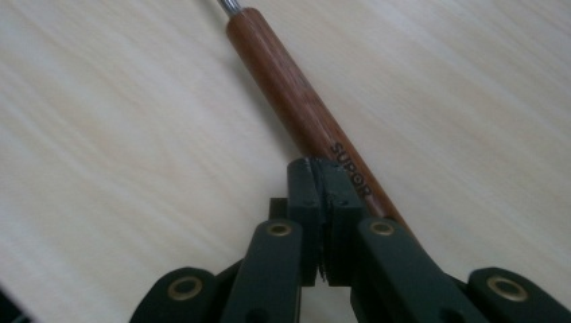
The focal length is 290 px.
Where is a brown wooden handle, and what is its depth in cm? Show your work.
Position in the image: (290, 94)
Edge pixels: (289, 130), (325, 104)
Apparent size = sqrt((325 - 289)^2 + (130 - 104)^2) = 44 px
Actual size: about 1.6 cm
Depth = focal length * actual size / apparent size = 290 * 1.6 / 44 = 10.5 cm
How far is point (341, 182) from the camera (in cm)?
8.5
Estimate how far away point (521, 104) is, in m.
0.153
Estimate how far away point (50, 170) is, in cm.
12.0
